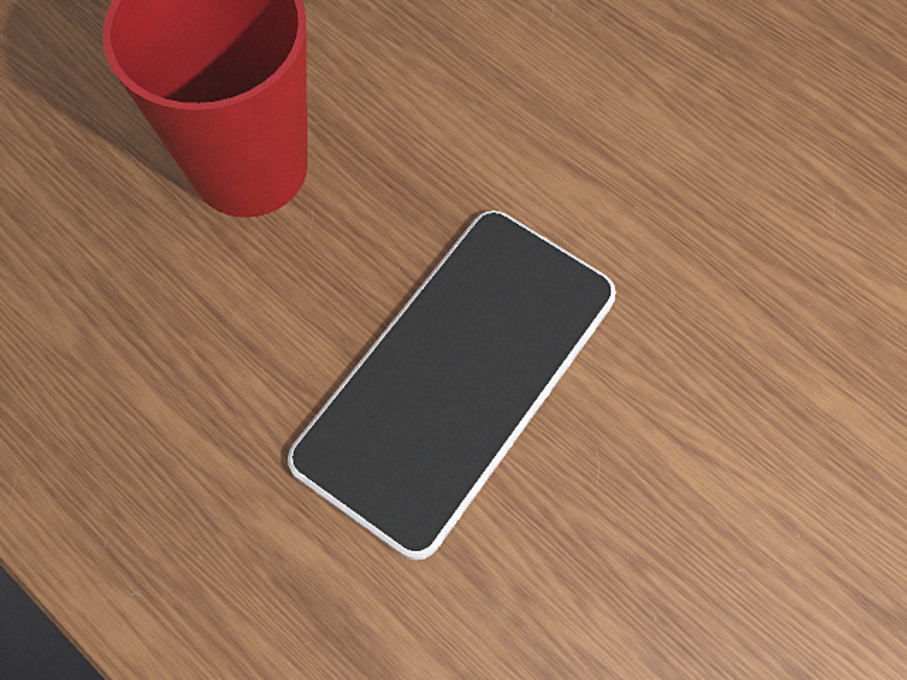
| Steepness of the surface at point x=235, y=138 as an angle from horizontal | 83 degrees |
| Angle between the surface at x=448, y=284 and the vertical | 90 degrees |
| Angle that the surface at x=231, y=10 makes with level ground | 83 degrees |
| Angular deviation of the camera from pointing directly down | 23 degrees |
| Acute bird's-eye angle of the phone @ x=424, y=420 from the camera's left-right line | 55 degrees |
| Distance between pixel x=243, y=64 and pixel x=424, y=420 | 176 mm |
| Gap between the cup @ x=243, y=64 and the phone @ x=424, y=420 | 74 mm |
